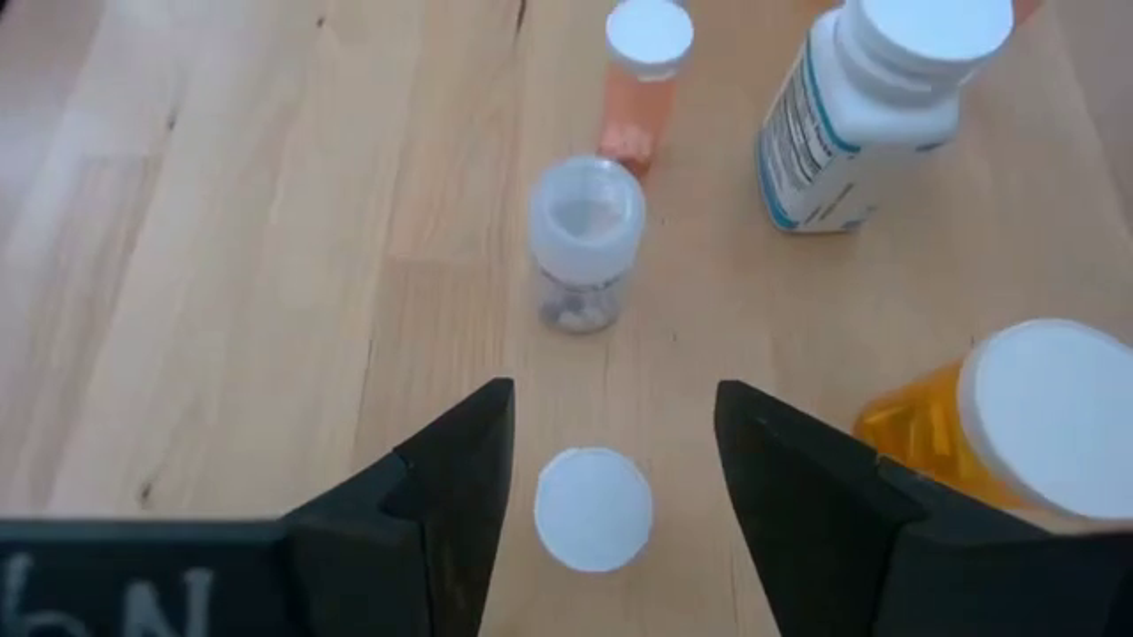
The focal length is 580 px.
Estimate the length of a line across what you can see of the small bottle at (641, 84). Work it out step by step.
True size ≈ 2.3 cm
Edges: (608, 74), (674, 95)
Apparent size = √((674 - 608)² + (95 - 74)²) = 69 px
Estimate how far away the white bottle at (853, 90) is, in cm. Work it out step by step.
True size ≈ 4.9 cm
Edges: (798, 60), (945, 142)
Apparent size = √((945 - 798)² + (142 - 60)²) = 168 px
Depth = focal length × true size / apparent size = 580 × 4.9 / 168 = 16.9 cm
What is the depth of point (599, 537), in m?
0.12
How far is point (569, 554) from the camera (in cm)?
12.2
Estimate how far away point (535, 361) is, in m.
0.20
